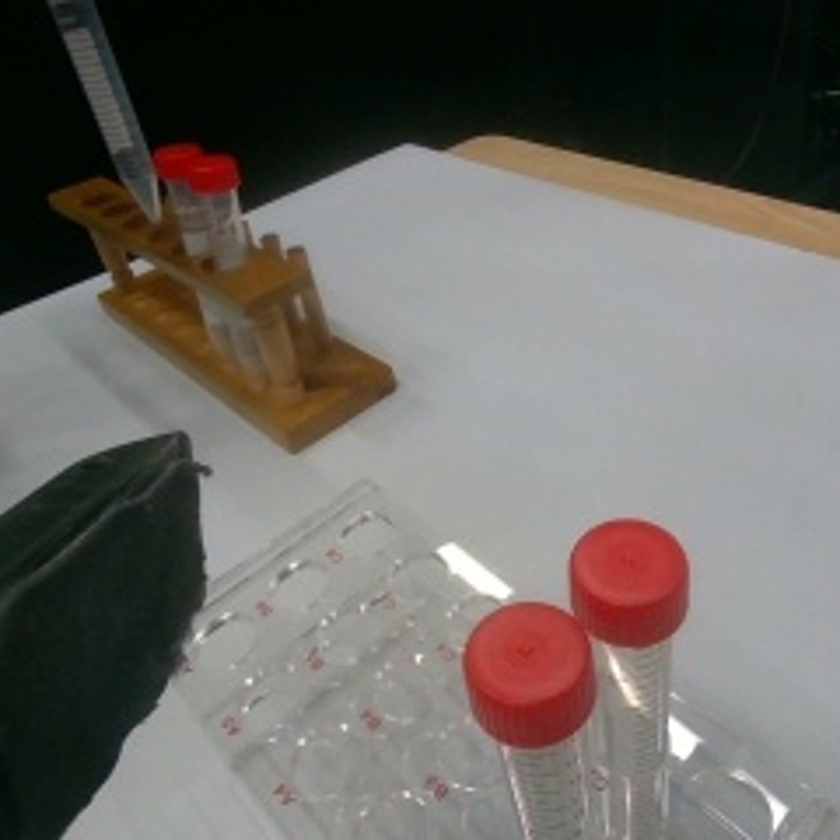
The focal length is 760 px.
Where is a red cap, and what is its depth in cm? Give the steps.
Pixel: (526, 656)
Edge pixels: (528, 603), (528, 747)
Span in the image = 747 - 603 = 144 px
Physical span ≈ 2.2 cm
Distance = focal length × physical span / span in the image = 760 × 2.2 / 144 = 11.6 cm
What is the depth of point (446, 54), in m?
1.51
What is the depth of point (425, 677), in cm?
18.5
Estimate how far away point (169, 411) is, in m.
0.41
